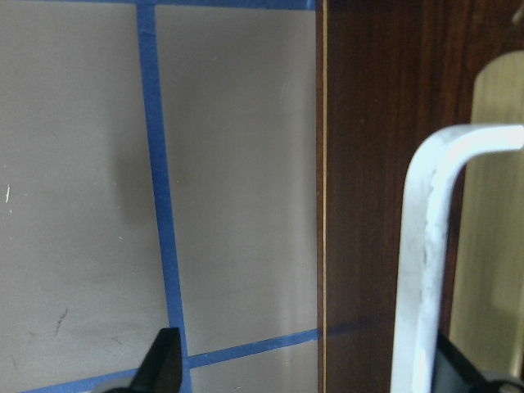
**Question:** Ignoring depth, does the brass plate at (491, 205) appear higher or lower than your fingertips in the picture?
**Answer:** The brass plate at (491, 205) is higher in the picture.

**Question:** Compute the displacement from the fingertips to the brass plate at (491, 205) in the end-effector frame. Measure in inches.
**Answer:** That's 2.6 in right, 2.3 in up and 0.9 in back.

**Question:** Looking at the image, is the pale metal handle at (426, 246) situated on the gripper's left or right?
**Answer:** Hmm, right.

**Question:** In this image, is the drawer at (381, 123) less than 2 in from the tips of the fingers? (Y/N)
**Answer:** N

